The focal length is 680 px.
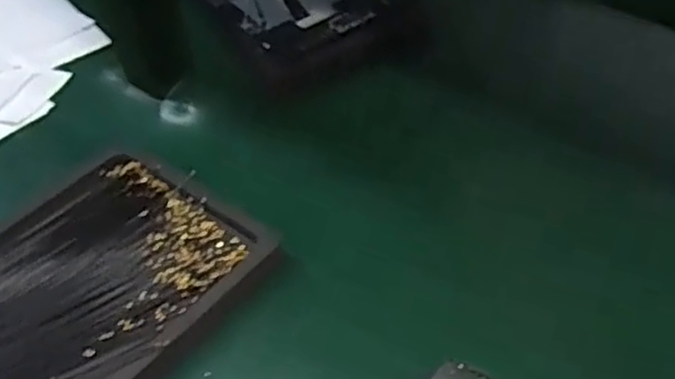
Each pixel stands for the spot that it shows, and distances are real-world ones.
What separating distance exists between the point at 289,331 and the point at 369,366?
0.250 ft

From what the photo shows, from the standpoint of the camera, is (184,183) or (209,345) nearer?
(209,345)

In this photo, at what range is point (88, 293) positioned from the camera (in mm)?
416

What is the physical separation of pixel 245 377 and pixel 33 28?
1.218 ft

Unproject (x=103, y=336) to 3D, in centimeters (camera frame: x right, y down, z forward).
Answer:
(-13.0, 8.4, 39.1)

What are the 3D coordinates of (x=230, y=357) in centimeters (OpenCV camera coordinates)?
(-6.4, 10.3, 41.6)

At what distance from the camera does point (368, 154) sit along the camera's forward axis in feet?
1.655

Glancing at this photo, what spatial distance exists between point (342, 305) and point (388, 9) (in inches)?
10.20

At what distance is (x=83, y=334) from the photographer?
0.395 metres

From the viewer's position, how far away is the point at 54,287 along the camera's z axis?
422 millimetres

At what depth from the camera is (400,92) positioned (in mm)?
538

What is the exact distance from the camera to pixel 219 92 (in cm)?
54.9

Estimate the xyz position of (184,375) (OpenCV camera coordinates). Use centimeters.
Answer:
(-8.7, 10.9, 39.5)

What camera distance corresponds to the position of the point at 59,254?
444mm

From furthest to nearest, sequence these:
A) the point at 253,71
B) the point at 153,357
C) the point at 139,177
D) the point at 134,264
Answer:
1. the point at 253,71
2. the point at 139,177
3. the point at 134,264
4. the point at 153,357

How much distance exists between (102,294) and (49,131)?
0.185 meters

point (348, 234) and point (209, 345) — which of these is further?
point (348, 234)

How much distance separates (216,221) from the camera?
1.468 ft

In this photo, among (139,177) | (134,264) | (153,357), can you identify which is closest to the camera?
(153,357)

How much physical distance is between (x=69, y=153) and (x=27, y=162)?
32mm

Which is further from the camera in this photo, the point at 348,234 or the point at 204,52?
the point at 204,52

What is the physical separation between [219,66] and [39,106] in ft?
0.469

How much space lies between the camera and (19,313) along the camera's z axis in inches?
16.19
